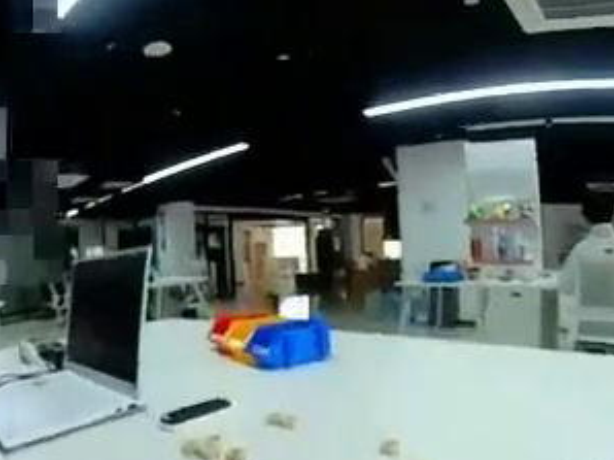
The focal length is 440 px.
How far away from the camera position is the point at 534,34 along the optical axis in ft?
8.644

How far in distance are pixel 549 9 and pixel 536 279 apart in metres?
2.188

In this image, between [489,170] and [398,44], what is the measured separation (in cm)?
160.4

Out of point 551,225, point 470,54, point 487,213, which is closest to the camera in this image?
point 470,54

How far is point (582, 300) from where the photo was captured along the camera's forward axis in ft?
7.318

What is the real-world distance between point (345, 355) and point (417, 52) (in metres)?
2.943

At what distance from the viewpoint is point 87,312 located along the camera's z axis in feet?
2.618

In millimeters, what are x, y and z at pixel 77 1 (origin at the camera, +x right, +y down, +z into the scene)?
(-1322, -1440, 2056)

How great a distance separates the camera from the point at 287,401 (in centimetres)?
65.8

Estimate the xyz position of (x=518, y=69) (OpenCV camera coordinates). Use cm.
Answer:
(174.1, -146.6, 323.0)

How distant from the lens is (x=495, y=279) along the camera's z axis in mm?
3366

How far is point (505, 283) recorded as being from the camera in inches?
118.20

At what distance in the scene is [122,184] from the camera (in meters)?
5.692

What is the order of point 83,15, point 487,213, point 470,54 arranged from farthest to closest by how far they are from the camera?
point 487,213 > point 470,54 > point 83,15

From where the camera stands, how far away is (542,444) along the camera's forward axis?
41.9 cm

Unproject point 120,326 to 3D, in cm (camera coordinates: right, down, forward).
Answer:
(-32.5, 15.5, 69.0)

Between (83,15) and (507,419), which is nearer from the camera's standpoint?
(507,419)

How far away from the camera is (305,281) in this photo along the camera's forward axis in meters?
5.627

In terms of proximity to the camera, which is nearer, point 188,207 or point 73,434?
point 73,434

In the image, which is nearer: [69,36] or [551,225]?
[69,36]

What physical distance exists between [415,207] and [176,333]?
4.658 meters

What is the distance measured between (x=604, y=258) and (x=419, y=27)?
1966 millimetres

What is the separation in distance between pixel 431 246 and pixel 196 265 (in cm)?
310.3
